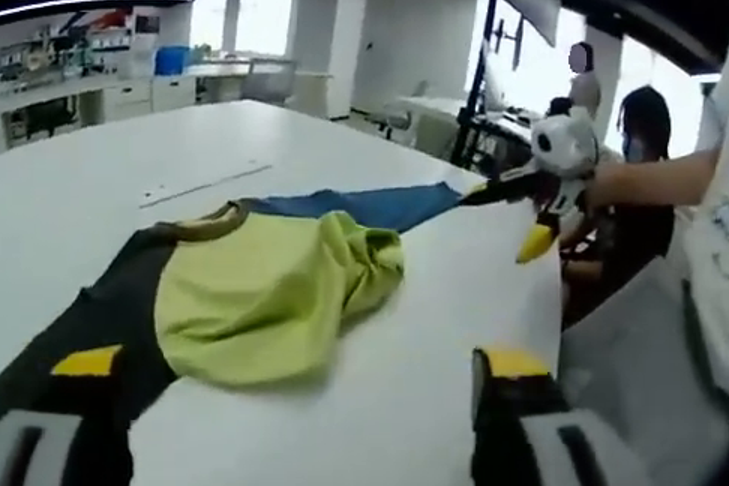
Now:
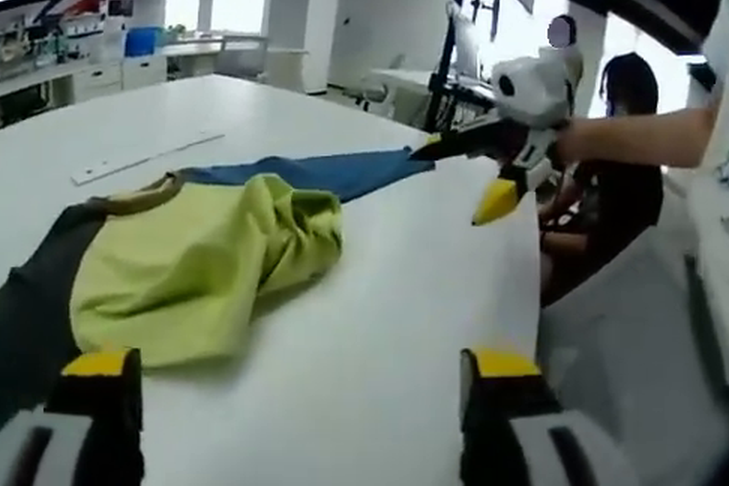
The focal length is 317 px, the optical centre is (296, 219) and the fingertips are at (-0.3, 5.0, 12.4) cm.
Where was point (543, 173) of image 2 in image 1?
[573, 218]
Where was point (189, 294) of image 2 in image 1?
[276, 319]
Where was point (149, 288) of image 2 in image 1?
[242, 313]
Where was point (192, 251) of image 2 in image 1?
[285, 280]
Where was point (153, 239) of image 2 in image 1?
[228, 266]
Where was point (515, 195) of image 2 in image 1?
[550, 238]
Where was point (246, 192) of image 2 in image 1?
[322, 227]
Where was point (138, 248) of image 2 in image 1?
[213, 274]
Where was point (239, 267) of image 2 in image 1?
[319, 294]
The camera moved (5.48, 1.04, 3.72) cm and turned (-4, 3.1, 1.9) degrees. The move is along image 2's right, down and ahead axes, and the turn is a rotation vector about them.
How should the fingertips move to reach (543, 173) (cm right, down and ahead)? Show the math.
Match in image 1: (573, 218)
Lens distortion: too large to triangulate
Depth by eye ≈ 20.6 cm
Right of the camera ≈ 20.9 cm
Down from the camera ≈ -3.9 cm
From the fingertips = (right, down, depth) - fingertips = (20.9, -3.9, 20.6) - (-0.3, 5.0, 12.4) = (21.2, -8.9, 8.2) cm
Between the fingers? no
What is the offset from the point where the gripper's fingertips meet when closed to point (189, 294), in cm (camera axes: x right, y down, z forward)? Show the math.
Match in image 1: (276, 319)
Lens distortion: too large to triangulate
Depth by eye ≈ 23.8 cm
Right of the camera ≈ -8.6 cm
Down from the camera ≈ 6.0 cm
From the fingertips = (right, down, depth) - fingertips = (-8.6, 6.0, 23.8) - (-0.3, 5.0, 12.4) = (-8.3, 1.0, 11.4) cm
Between the fingers? no
